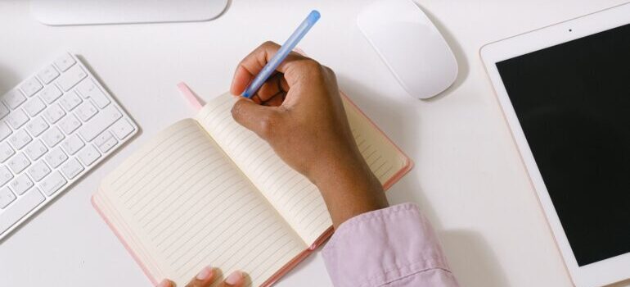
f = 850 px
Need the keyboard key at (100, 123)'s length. 4.4 centimeters
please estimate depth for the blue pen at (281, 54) 78.8 centimeters
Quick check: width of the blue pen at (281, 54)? 0.9 centimeters
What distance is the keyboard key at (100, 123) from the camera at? 83.8 centimeters
